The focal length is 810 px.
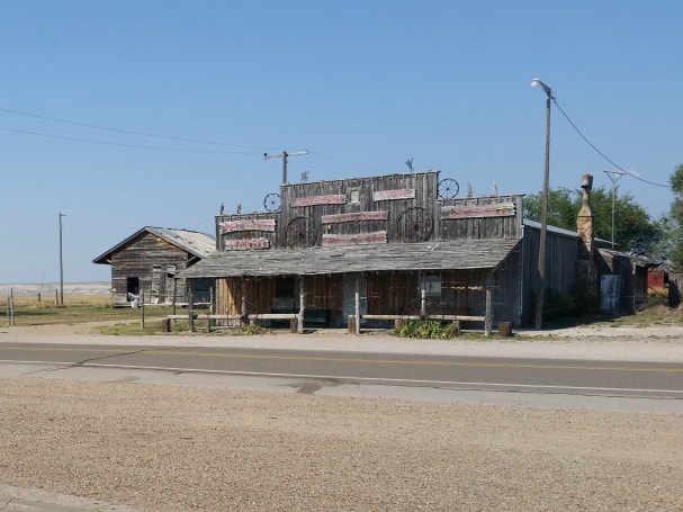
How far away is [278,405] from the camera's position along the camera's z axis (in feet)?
38.4

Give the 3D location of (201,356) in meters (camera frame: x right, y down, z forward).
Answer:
(-3.45, 2.47, 19.83)

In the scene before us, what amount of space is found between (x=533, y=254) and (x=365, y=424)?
863 inches

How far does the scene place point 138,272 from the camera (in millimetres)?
51633

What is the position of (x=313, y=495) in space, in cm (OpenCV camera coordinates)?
(-24, 202, 679)

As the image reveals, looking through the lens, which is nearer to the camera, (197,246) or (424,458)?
(424,458)

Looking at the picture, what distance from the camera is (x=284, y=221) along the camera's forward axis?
34.1m

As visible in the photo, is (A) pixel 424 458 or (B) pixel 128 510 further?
(A) pixel 424 458

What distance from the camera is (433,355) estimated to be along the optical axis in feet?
64.5

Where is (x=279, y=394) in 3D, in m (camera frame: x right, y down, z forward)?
(-1.00, 2.23, 12.96)

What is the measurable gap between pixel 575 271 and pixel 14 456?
30.0m

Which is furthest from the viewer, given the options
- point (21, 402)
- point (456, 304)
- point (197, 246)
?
point (197, 246)

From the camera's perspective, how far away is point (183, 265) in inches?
1951

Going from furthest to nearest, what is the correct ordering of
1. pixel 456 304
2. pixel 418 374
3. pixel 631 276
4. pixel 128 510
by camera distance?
1. pixel 631 276
2. pixel 456 304
3. pixel 418 374
4. pixel 128 510

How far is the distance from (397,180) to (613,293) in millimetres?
12272

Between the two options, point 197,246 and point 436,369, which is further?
point 197,246

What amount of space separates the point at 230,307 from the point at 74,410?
2331 cm

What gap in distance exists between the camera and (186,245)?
49966 millimetres

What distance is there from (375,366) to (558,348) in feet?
21.6

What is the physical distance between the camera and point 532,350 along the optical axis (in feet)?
68.1

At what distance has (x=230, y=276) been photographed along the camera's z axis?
31543mm

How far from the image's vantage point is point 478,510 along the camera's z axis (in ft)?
20.7

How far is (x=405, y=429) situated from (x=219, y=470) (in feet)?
9.06
